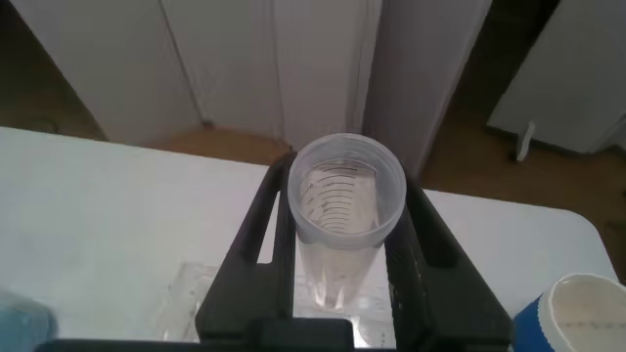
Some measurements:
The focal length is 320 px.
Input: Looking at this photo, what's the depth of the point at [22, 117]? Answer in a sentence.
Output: The z-distance from the camera to the point at [22, 117] is 161.5 cm.
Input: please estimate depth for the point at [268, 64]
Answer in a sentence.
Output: The point at [268, 64] has a depth from the camera of 113.1 cm.
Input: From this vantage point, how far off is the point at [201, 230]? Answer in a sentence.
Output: The camera sees the point at [201, 230] at a depth of 37.2 cm.
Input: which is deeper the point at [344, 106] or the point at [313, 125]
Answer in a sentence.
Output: Of the point at [344, 106] and the point at [313, 125], the one farther from the camera is the point at [313, 125].
